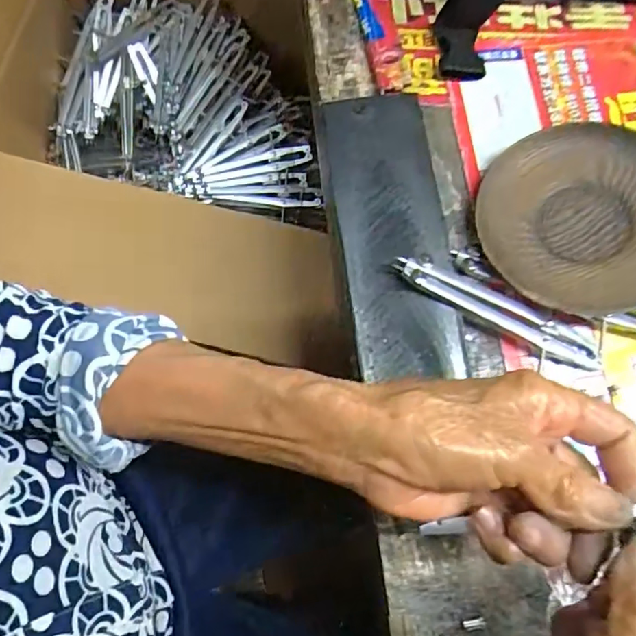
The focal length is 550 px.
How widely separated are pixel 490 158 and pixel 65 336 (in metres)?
0.257

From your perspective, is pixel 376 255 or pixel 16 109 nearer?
pixel 376 255

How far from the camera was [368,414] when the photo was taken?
0.198 meters

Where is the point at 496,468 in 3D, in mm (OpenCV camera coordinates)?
(62, 52, 191)

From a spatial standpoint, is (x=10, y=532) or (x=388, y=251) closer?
(x=10, y=532)

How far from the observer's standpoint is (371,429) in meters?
0.198

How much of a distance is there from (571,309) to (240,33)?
490mm

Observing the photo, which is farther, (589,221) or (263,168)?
(263,168)

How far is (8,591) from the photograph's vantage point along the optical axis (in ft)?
0.701

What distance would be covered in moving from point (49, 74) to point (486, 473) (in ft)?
2.229

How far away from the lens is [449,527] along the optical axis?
0.229 meters

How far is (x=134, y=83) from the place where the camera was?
61.6 centimetres

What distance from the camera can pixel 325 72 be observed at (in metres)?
0.347

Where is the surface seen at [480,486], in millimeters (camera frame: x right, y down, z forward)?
(58, 60, 195)

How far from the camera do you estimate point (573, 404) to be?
0.217 m

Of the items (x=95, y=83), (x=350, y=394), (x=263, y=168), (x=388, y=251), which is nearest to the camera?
(x=350, y=394)

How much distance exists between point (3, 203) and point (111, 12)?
275 millimetres

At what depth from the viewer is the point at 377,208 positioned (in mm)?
310

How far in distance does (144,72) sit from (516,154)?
0.465 m

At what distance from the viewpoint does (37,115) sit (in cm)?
66.2

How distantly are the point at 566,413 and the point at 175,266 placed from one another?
1.405 feet

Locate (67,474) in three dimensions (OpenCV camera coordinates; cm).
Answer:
(-12.4, 7.7, 27.1)

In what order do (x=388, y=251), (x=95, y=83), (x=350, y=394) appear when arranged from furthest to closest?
(x=95, y=83) → (x=388, y=251) → (x=350, y=394)
